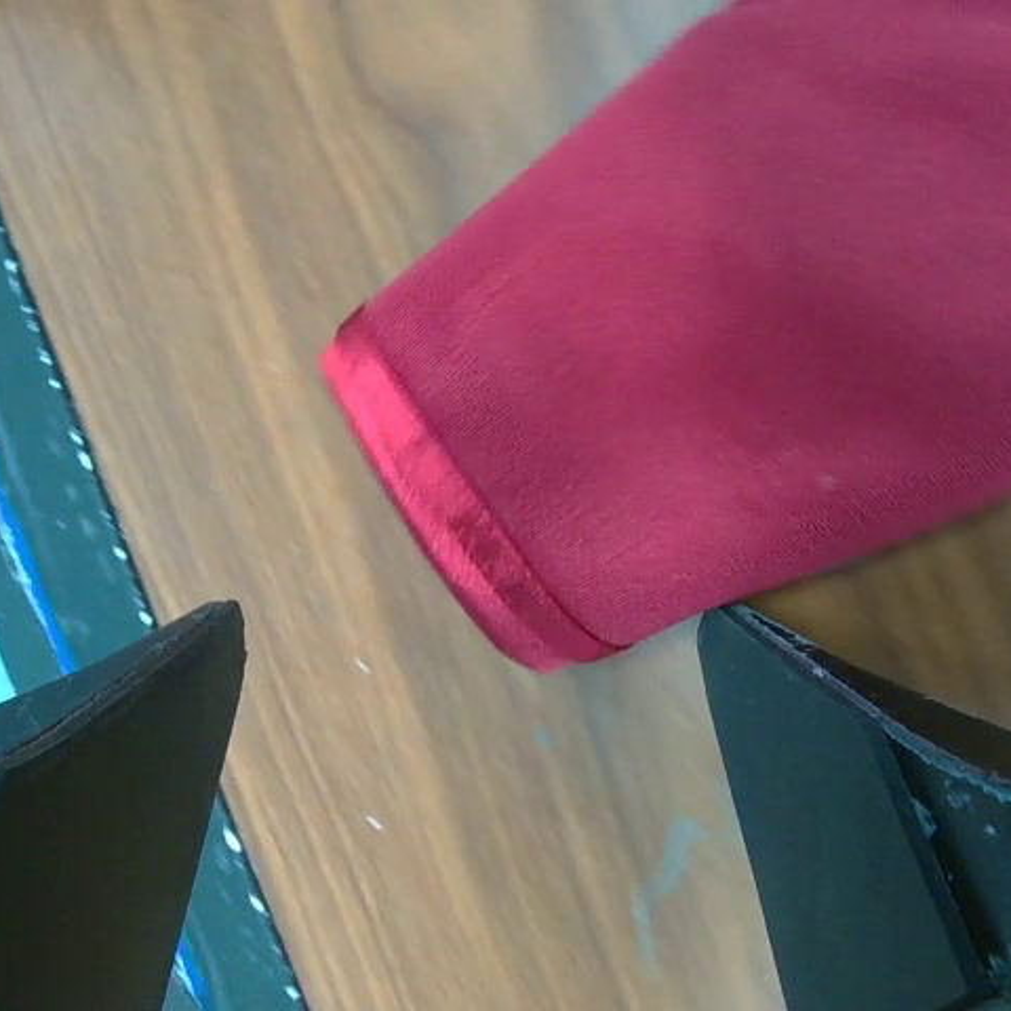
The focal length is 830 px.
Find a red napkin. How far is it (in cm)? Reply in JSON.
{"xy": [801, 306], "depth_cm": 11.6}
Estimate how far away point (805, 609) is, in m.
0.142
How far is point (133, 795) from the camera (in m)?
0.103
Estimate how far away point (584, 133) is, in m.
0.131
